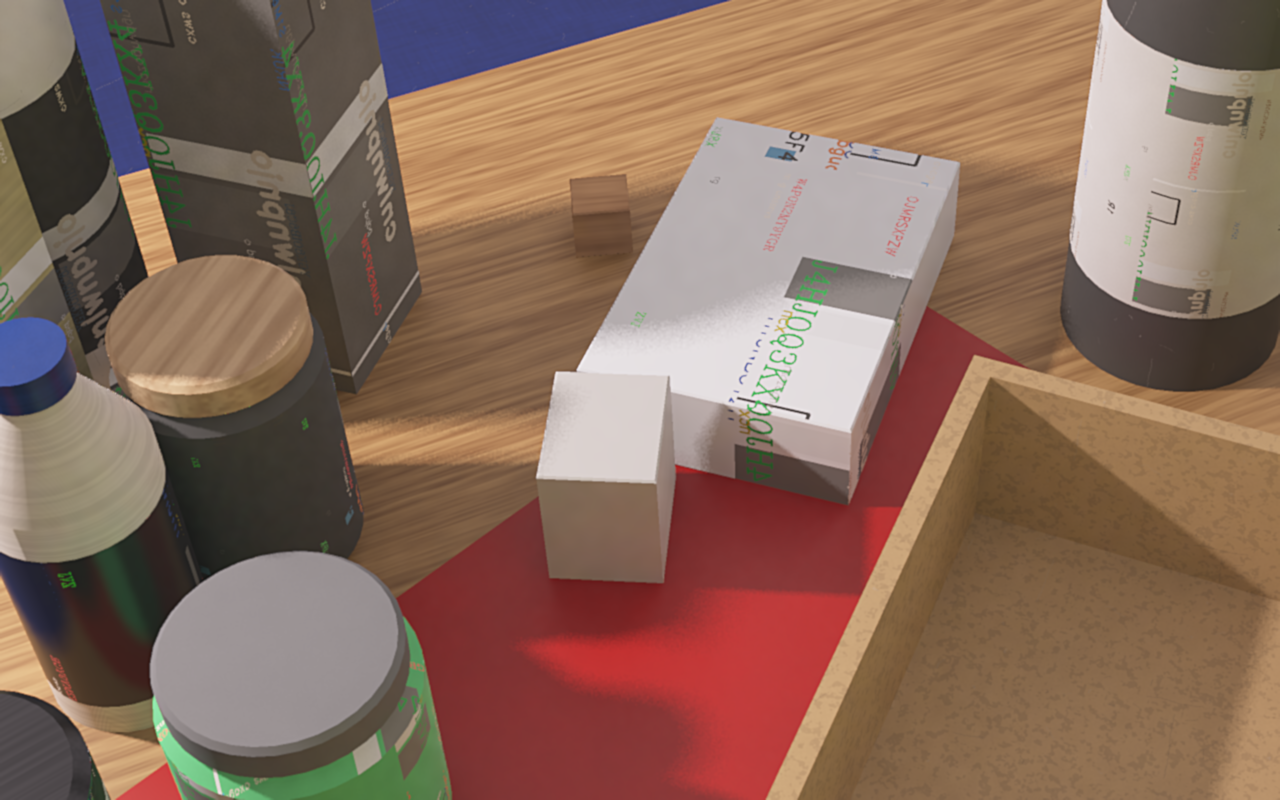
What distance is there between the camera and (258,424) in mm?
647

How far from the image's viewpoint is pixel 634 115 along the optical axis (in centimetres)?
91.1

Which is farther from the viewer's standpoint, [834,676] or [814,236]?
[814,236]

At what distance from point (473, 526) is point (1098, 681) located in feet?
0.78

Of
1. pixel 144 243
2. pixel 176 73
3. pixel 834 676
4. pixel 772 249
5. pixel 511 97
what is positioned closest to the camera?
pixel 834 676

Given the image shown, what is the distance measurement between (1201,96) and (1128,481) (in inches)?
5.35

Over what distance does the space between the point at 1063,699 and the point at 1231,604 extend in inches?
2.99

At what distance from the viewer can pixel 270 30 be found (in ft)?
2.17

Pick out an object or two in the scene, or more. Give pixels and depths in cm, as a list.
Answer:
- block [607,477]: 67.4 cm
- cube [601,215]: 82.5 cm

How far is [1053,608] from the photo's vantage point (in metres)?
0.69

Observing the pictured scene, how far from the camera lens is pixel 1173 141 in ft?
2.25

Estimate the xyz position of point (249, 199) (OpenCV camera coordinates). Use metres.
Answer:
(-0.147, -0.075, 0.727)

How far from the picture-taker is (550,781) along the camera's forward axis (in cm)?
65.4

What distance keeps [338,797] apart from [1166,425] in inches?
11.80

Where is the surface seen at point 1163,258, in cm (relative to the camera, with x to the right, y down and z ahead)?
(19.6, -5.3, 72.2)

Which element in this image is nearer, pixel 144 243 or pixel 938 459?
pixel 938 459

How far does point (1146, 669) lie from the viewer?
2.198ft

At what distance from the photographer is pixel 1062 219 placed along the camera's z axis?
0.84 metres
